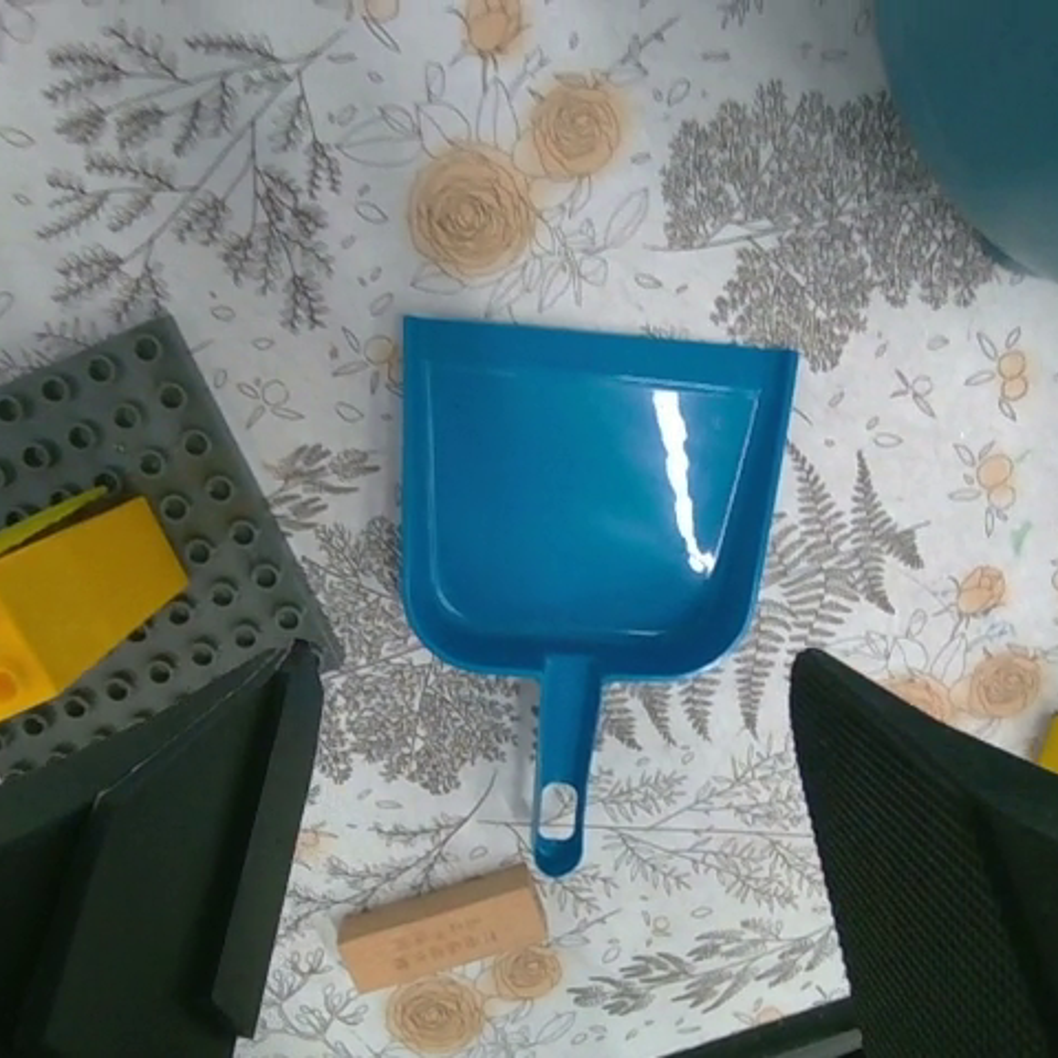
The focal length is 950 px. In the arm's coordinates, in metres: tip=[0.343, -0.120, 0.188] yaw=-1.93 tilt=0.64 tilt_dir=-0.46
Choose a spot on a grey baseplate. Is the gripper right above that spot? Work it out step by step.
Grey baseplate: at (106, 419)
Going straight down, the gripper lands at: (515, 471)
Error right in the picture ≈ -0.129 m
Error up in the picture ≈ 0.019 m
Picture right, in the arm's axes = (cos(yaw), sin(yaw)) = (cos(-1.93), sin(-1.93)) = (-0.352, -0.936)
Picture up, in the arm's axes = (-sin(yaw), cos(yaw)) = (0.936, -0.352)
Move = error right * picture right + error up * picture up = -0.129 * (-0.352, -0.936) + 0.019 * (0.936, -0.352) = (0.063, 0.114) m
Target = tip + move = (0.343, -0.120) + (0.063, 0.114) = (0.406, -0.006) m
Distance to move = sqrt(0.063^2 + 0.114^2) = 0.130 m
Lined up (within 0.02 m)? 0.130 >= 0.02, so no
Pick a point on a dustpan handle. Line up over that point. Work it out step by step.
Dustpan handle: at (574, 682)
Going straight down, the gripper lands at: (515, 471)
Error right in the picture ≈ 0.019 m
Error up in the picture ≈ -0.070 m
Picture right, in the arm's axes = (cos(yaw), sin(yaw)) = (cos(-1.93), sin(-1.93)) = (-0.352, -0.936)
Picture up, in the arm's axes = (-sin(yaw), cos(yaw)) = (0.936, -0.352)
Move = error right * picture right + error up * picture up = 0.019 * (-0.352, -0.936) + (-0.070) * (0.936, -0.352) = (-0.072, 0.007) m
Target = tip + move = (0.343, -0.120) + (-0.072, 0.007) = (0.271, -0.113) m
Distance to move = sqrt((-0.072)^2 + 0.007^2) = 0.072 m
Lined up to begin with (within 0.02 m)? 0.072 >= 0.02, so no
